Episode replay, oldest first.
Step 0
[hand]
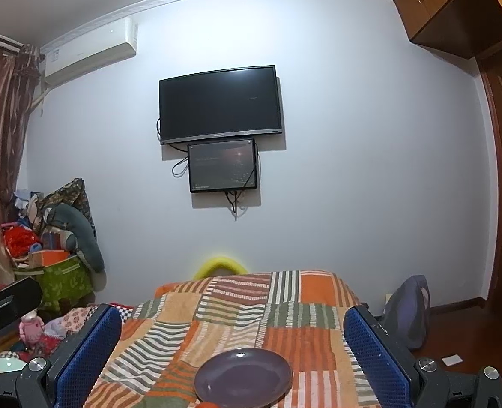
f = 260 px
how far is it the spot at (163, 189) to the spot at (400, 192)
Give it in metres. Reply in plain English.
Straight-line distance, the spot at (163, 189) to the spot at (400, 192): 1.48 meters.
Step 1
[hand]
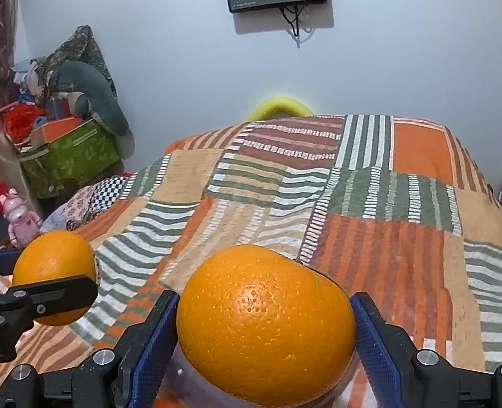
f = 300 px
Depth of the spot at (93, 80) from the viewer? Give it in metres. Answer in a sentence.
The scene depth at the spot at (93, 80) is 1.33 meters.
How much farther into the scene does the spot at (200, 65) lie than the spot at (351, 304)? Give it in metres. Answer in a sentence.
The front-to-back separation from the spot at (351, 304) back to the spot at (200, 65) is 1.17 meters.
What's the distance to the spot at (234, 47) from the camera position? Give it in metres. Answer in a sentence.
Along the camera's viewing axis, the spot at (234, 47) is 1.19 meters out.
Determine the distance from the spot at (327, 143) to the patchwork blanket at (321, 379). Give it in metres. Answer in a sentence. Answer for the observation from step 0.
The Euclidean distance from the spot at (327, 143) to the patchwork blanket at (321, 379) measures 1.33 meters.
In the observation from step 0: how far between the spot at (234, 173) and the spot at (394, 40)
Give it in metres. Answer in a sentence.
The spot at (234, 173) and the spot at (394, 40) sit about 1.51 meters from each other.
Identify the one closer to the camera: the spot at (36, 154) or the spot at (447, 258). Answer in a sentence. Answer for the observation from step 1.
Of the spot at (36, 154) and the spot at (447, 258), the lower depth value goes to the spot at (447, 258).
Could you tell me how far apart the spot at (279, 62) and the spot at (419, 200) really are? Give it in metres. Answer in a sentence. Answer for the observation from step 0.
The straight-line distance between the spot at (279, 62) and the spot at (419, 200) is 1.24 meters.
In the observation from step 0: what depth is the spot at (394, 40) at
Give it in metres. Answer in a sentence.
The depth of the spot at (394, 40) is 1.42 meters.
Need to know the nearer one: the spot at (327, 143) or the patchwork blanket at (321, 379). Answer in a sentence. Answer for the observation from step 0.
Of the patchwork blanket at (321, 379) and the spot at (327, 143), the one nearer the lens is the patchwork blanket at (321, 379).
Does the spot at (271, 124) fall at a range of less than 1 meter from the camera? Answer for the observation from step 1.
Yes
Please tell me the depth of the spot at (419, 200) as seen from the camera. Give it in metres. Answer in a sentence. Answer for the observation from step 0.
The depth of the spot at (419, 200) is 1.48 meters.
